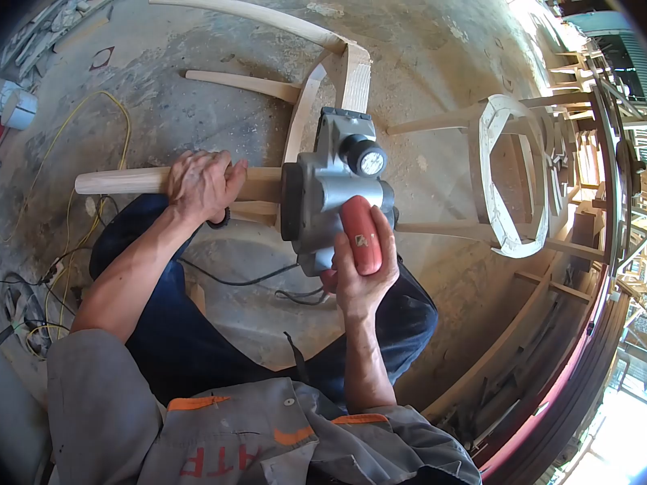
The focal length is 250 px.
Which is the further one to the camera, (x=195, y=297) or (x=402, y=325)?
(x=195, y=297)

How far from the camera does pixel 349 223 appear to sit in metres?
0.30

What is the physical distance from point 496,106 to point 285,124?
68.0 centimetres

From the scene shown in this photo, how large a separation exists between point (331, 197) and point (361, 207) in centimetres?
3.8

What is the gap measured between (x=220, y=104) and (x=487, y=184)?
83.9cm

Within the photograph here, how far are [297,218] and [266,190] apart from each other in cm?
8.2

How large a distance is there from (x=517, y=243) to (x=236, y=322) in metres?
0.99

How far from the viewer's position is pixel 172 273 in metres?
0.34

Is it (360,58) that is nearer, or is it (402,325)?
(360,58)

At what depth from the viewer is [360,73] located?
0.35m

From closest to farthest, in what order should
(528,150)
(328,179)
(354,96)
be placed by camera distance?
(328,179), (354,96), (528,150)

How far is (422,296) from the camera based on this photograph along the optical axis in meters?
0.56

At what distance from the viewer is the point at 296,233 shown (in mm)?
361

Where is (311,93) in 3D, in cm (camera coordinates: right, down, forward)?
(-3.7, -45.8, 66.2)

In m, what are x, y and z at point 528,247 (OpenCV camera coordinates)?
(0.690, 0.007, 0.628)

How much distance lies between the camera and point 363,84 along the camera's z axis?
34.8 centimetres

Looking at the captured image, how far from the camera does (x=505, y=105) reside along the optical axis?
1.661ft

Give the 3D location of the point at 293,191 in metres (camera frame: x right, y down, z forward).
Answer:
(-0.042, -0.071, 0.339)

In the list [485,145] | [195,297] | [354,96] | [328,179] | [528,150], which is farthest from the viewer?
[528,150]

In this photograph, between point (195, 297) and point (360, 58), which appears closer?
point (360, 58)

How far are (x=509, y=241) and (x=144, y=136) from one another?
47.54 inches

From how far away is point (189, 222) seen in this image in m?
0.30

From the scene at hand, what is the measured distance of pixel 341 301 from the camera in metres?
0.30
